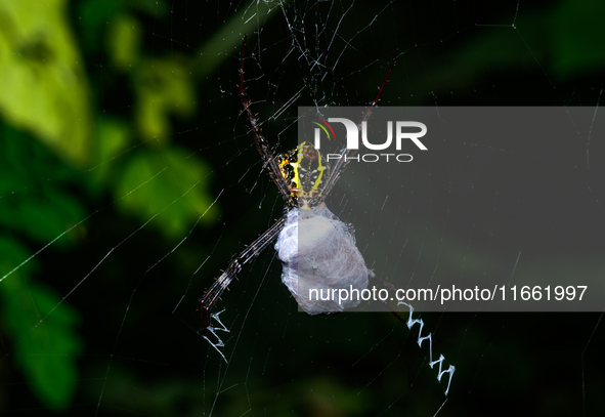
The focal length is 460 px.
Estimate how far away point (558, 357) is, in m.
0.166
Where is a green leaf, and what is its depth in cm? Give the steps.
Location: (167, 191)
Edges: (120, 175), (217, 210)
Size in the image = sqrt((217 - 120)^2 + (210 - 175)^2) = 103 px
True size ≈ 3.0 cm
Depth = focal length * true size / size in the image = 460 * 3.0 / 103 = 13.4 cm
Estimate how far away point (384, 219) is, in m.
0.193
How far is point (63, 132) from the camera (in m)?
0.108
